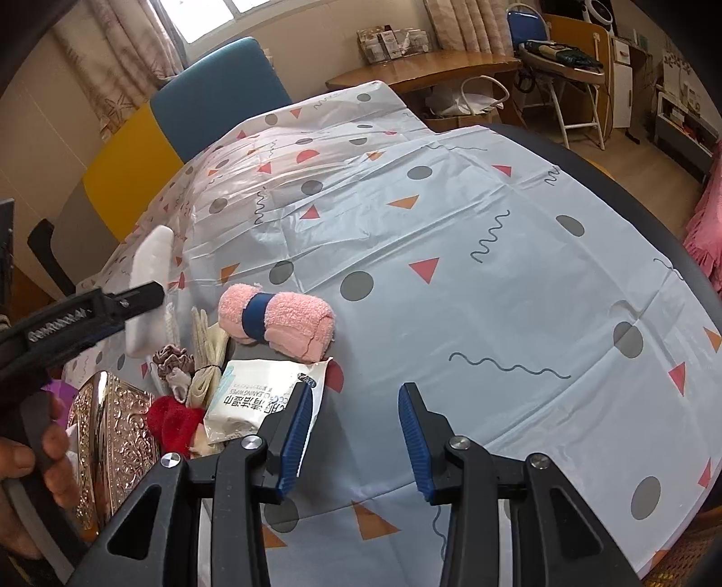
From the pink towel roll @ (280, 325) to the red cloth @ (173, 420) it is 0.141 m.
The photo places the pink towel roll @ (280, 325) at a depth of 0.209 m.
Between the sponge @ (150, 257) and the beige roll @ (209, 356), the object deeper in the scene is the beige roll.
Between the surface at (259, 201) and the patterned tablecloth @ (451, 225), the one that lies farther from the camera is the surface at (259, 201).
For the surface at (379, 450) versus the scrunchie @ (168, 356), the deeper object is the scrunchie @ (168, 356).
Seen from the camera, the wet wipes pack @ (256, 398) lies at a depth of 0.178 m.
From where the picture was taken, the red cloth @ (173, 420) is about 0.203 m away.
